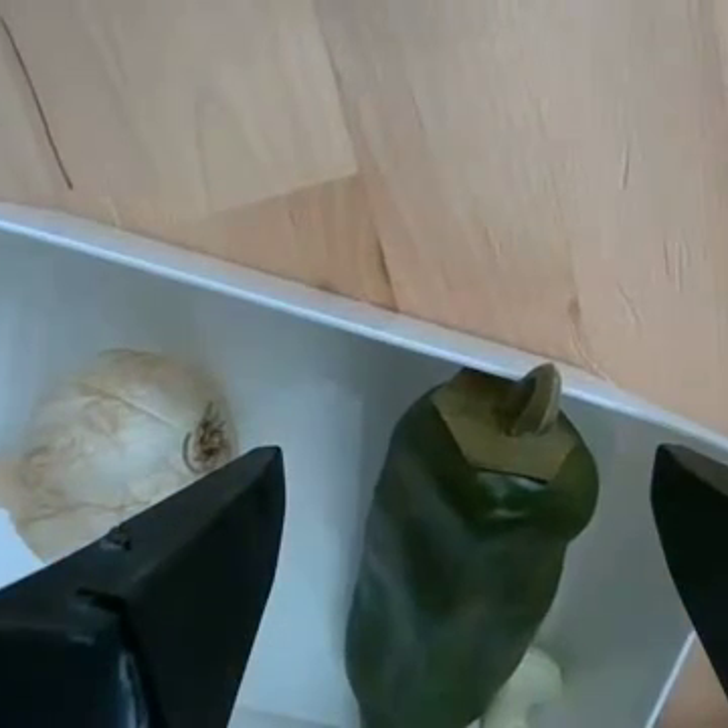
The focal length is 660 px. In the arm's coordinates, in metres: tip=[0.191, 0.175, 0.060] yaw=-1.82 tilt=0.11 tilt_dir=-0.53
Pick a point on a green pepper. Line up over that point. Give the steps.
Green pepper: pixel (470, 536)
Going straight down, the gripper lands at: (483, 477)
Offset right in the picture ≈ -0.002 m
Offset up in the picture ≈ -0.013 m
Picture right, in the arm's axes = (cos(yaw), sin(yaw)) = (cos(-1.82), sin(-1.82)) = (-0.247, -0.969)
Picture up, in the arm's axes = (-sin(yaw), cos(yaw)) = (0.969, -0.247)
Move = offset right × picture right + offset up × picture up = -0.002 × (-0.247, -0.969) + (-0.013) × (0.969, -0.247) = (-0.012, 0.005) m
Target = tip + move = (0.191, 0.175) + (-0.012, 0.005) = (0.179, 0.180) m
Distance to move = √((-0.012)² + 0.005²) = 0.013 m
Lined up before the move (within 0.02 m)? 0.013 < 0.02, so yes
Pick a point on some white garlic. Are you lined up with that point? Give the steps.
White garlic: pixel (106, 456)
Going straight down, the gripper lands at: (483, 477)
Offset right in the picture ≈ -0.069 m
Offset up in the picture ≈ -0.001 m
Picture right, in the arm's axes = (cos(yaw), sin(yaw)) = (cos(-1.82), sin(-1.82)) = (-0.247, -0.969)
Picture up, in the arm's axes = (-sin(yaw), cos(yaw)) = (0.969, -0.247)
Move = offset right × picture right + offset up × picture up = -0.069 × (-0.247, -0.969) + (-0.001) × (0.969, -0.247) = (0.016, 0.067) m
Target = tip + move = (0.191, 0.175) + (0.016, 0.067) = (0.207, 0.242) m
Distance to move = √(0.016² + 0.067²) = 0.069 m
Lined up (within 0.02 m)? 0.069 ≥ 0.02, so no
